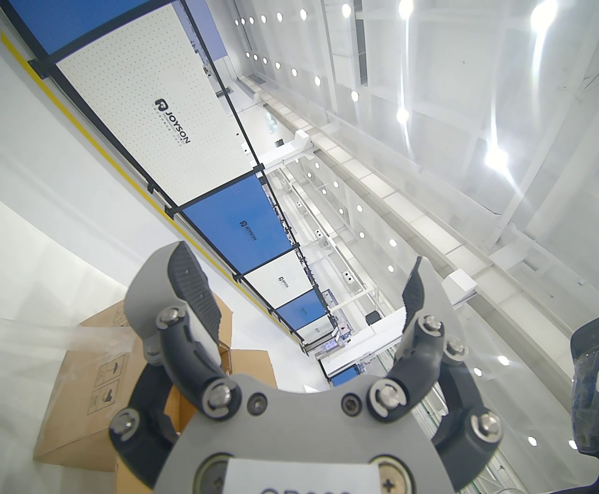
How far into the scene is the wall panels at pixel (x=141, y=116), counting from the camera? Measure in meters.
Roughly 1.805 meters.
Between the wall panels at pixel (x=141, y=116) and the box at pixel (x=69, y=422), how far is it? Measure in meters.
Roughly 2.306 meters.
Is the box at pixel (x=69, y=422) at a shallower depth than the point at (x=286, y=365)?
Yes.
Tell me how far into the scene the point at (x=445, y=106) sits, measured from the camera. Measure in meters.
Roughly 4.013 meters.
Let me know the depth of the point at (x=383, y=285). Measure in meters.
Roughly 7.200 meters.
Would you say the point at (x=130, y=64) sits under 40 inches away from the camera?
No.
